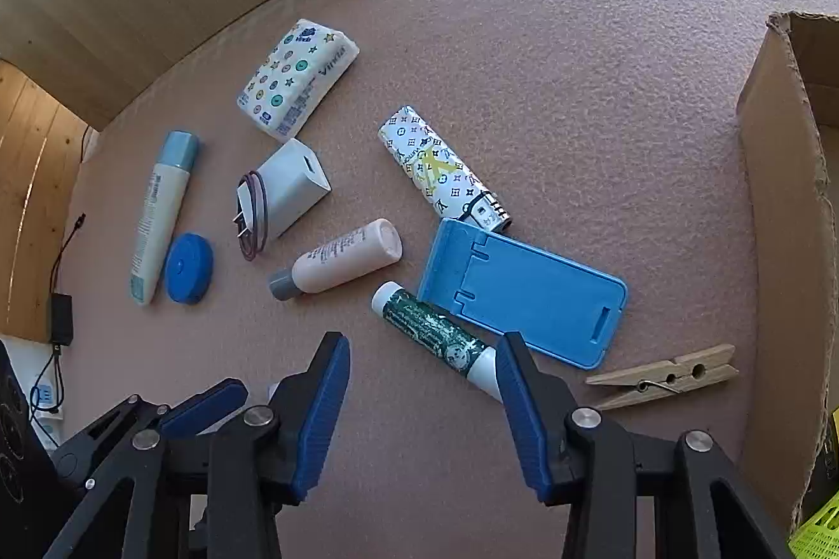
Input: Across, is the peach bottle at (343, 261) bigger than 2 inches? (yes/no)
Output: no
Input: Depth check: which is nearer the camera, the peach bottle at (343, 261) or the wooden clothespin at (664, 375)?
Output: The wooden clothespin.
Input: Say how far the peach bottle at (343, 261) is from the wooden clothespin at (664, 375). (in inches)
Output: ~5.4 inches
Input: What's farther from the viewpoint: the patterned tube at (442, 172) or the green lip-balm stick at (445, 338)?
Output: The patterned tube lies farther out.
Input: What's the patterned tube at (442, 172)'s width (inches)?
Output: I'd say 0.9 inches.
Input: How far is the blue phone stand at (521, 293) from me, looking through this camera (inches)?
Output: The depth is 5.7 inches.
